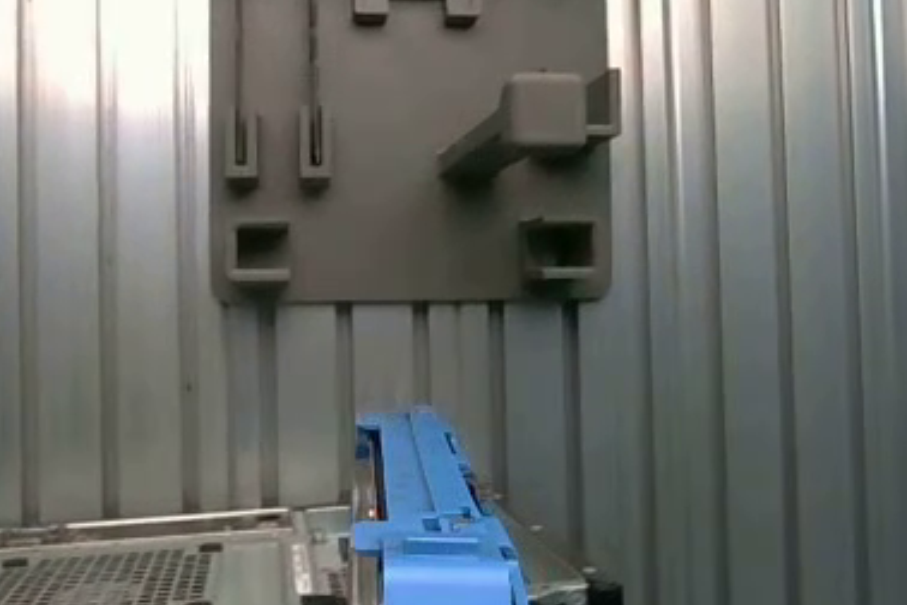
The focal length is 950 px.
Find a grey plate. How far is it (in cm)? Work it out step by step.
Location: (416, 92)
Edges: (212, 90), (617, 90)
Size in the image = 617 - 212 = 405 px
Real size ~ 20.0 cm
Depth = focal length * real size / size in the image = 950 * 20.0 / 405 = 46.9 cm
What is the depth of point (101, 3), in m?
0.484
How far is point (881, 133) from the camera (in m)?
0.518
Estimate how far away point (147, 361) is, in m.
0.479
